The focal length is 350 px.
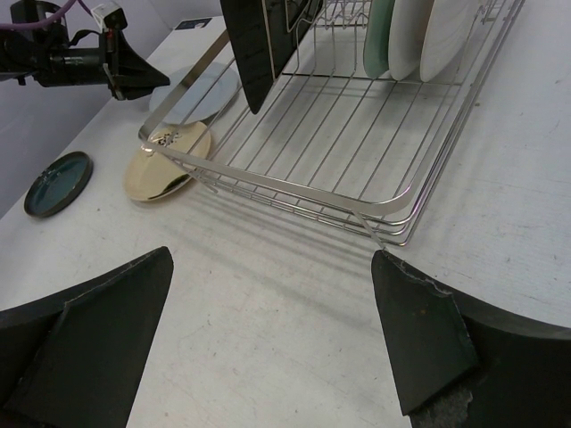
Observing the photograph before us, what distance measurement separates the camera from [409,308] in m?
0.109

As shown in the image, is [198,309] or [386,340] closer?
[386,340]

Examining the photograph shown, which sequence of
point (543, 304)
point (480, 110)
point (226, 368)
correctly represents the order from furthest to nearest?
point (480, 110) > point (226, 368) > point (543, 304)

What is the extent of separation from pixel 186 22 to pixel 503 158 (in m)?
0.777

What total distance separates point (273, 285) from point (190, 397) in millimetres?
125

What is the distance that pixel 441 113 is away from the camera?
0.379 metres

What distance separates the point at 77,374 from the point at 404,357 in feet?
0.308

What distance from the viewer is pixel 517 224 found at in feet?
0.936

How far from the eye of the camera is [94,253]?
1.580 feet

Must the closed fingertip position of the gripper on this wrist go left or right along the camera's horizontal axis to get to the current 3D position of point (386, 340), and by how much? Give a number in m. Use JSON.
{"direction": "right", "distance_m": 0.044}

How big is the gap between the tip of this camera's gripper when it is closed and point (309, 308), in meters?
0.181

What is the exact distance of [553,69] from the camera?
35.4cm

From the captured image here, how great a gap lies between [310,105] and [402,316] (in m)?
0.402

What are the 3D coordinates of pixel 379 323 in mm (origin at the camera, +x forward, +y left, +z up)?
(286, -77, -85)

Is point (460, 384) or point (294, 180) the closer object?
point (460, 384)

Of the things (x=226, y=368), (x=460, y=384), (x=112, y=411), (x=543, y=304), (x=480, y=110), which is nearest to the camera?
(x=460, y=384)

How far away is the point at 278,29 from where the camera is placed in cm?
40.2

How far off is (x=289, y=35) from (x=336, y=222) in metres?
0.246

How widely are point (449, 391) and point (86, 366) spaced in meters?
0.089

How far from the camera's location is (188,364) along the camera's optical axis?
0.332m

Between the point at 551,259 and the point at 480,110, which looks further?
the point at 480,110

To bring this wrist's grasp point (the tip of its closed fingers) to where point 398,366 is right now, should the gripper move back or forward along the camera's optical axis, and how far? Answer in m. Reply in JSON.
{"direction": "back", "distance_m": 0.031}

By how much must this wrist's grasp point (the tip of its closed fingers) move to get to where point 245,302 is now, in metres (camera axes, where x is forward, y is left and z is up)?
(0.196, 0.033, -0.066)

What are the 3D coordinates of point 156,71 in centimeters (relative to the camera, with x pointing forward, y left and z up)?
(58.3, 21.7, 24.8)

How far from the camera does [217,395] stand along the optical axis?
305mm

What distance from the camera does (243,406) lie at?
292mm

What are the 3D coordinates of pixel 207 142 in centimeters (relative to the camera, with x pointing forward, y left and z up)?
(50.3, 11.3, 11.1)
